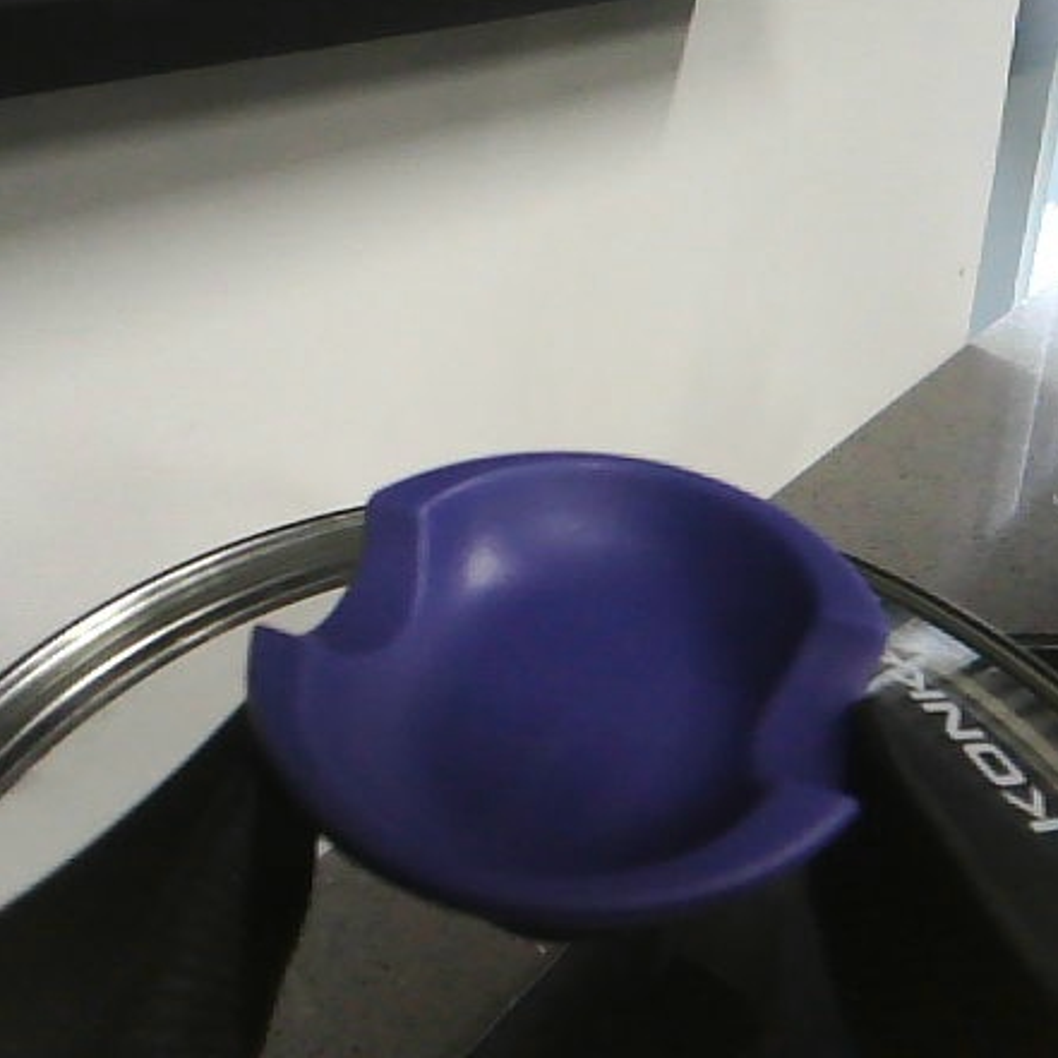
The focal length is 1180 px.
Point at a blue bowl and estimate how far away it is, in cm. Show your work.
Pixel: (581, 680)
Edges: (256, 636), (842, 740)
Span in the image = sqrt((842 - 256)^2 + (740 - 636)^2) = 595 px
Actual span ≈ 5.5 cm
Distance = focal length * actual span / span in the image = 1180 * 5.5 / 595 = 10.9 cm
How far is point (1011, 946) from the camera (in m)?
0.072
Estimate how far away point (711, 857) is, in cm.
9.1
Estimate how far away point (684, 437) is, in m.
0.582
